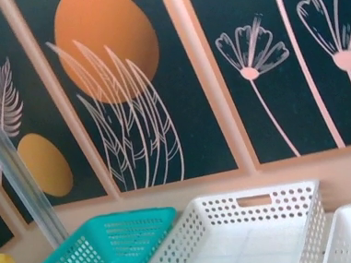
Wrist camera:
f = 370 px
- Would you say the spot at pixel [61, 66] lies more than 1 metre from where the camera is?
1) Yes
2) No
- 2
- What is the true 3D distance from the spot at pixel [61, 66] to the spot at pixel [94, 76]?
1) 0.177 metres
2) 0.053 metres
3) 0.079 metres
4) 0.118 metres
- 3
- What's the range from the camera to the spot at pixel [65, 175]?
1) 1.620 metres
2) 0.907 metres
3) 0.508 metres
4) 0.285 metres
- 2
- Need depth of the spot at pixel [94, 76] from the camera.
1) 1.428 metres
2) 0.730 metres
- 2
